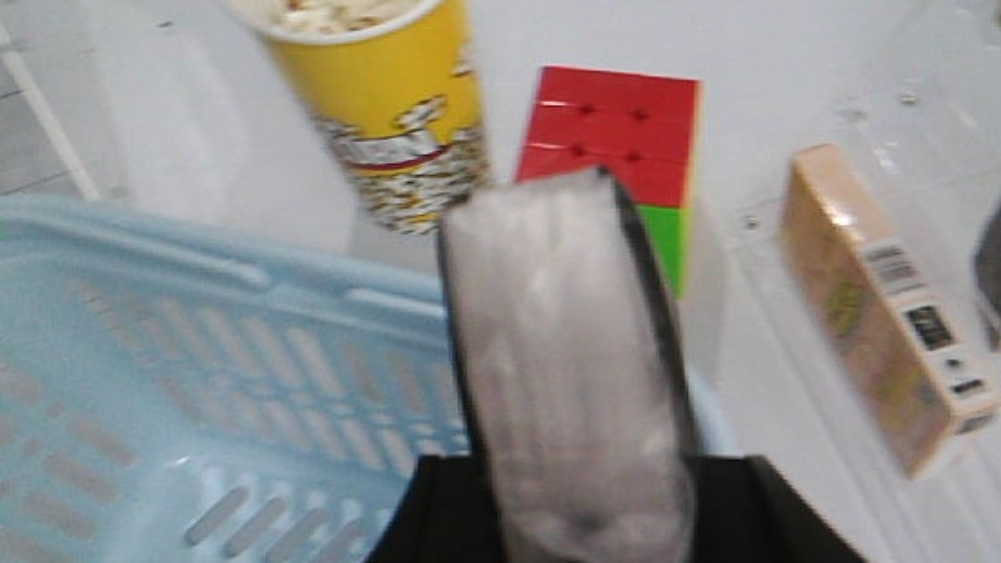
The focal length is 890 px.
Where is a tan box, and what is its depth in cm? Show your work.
Position in the image: (918, 376)
Edges: (794, 158), (953, 435)
Span in pixels = √((953 - 794)² + (435 - 158)²) = 319 px
Actual span ≈ 15.4 cm
Distance = focal length · actual span / span in pixels = 890 · 15.4 / 319 = 43.0 cm
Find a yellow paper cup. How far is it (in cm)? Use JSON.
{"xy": [389, 91], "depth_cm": 42.7}
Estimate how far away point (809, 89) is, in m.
0.592
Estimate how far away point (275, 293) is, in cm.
32.8
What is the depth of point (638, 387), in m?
0.097
